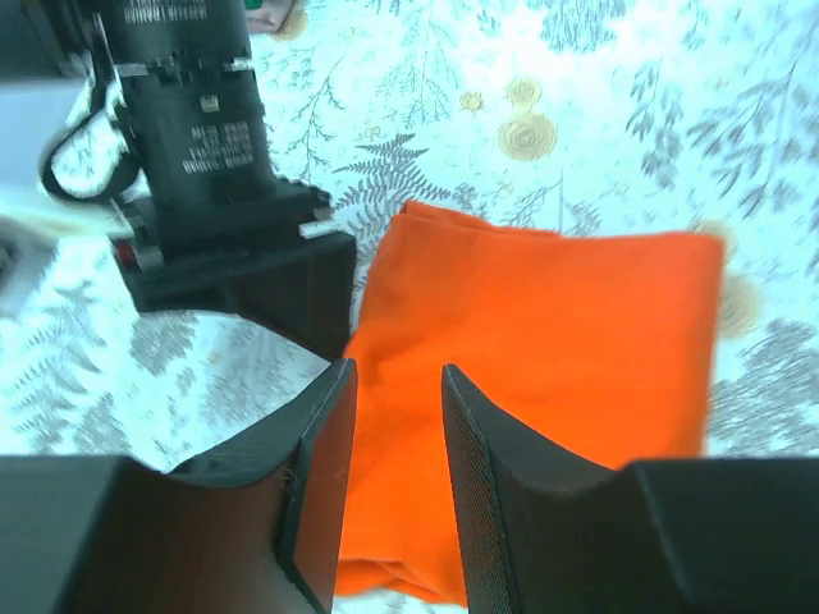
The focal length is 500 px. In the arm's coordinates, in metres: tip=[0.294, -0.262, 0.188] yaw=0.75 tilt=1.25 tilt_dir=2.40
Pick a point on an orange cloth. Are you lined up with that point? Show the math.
Orange cloth: pixel (584, 335)
Where the gripper would land if lowered vertically: (464, 439)
Error right in the image ≈ 0.072 m
Error up in the image ≈ 0.049 m
Image right, in the arm's axes = (cos(yaw), sin(yaw)) = (cos(0.75), sin(0.75)) = (0.732, 0.682)
Image up, in the arm's axes = (-sin(yaw), cos(yaw)) = (-0.682, 0.732)
Move = error right × image right + error up × image up = 0.072 × (0.732, 0.682) + 0.049 × (-0.682, 0.732) = (0.019, 0.085) m
Target = tip + move = (0.294, -0.262) + (0.019, 0.085) = (0.313, -0.177) m
Distance to move = √(0.019² + 0.085²) = 0.087 m
Lined up (within 0.02 m)? 0.087 ≥ 0.02, so no
